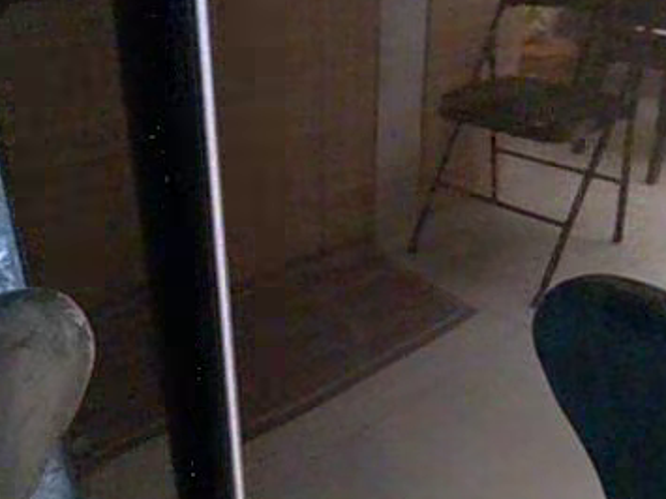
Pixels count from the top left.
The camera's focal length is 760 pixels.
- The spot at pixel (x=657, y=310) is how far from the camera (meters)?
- It's 0.082 m away.
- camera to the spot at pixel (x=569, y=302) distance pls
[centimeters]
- Its depth is about 9.5 cm.
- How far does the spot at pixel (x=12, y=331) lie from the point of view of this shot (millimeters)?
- 81 mm, roughly.
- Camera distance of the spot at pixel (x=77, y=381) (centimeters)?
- That's 9.6 cm.
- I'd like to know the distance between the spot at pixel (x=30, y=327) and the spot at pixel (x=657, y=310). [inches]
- About 2.7 in apart.
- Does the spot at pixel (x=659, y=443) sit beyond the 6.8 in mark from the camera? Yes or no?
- no
